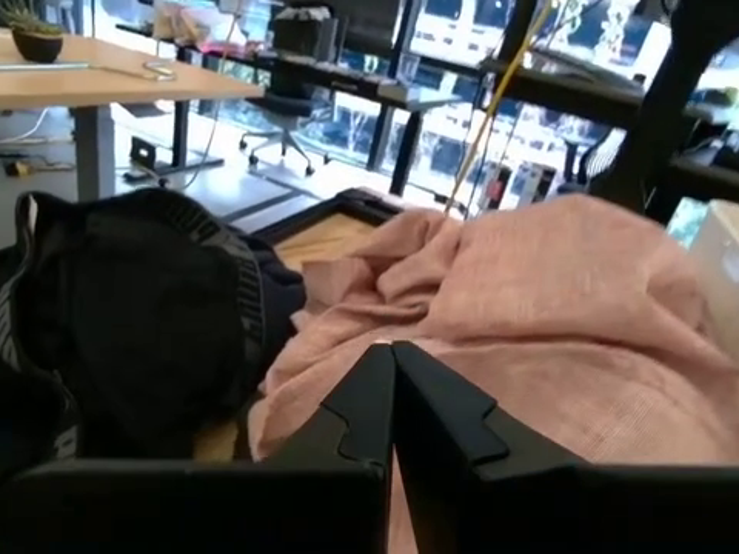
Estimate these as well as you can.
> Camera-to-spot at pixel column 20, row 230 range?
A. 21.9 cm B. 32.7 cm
B. 32.7 cm
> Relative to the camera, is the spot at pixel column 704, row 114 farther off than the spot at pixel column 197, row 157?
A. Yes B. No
B. No
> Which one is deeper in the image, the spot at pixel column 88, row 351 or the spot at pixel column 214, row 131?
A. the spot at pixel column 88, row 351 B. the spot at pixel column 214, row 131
B. the spot at pixel column 214, row 131
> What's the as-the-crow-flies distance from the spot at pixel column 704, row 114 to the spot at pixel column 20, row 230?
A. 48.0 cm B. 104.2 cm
B. 104.2 cm
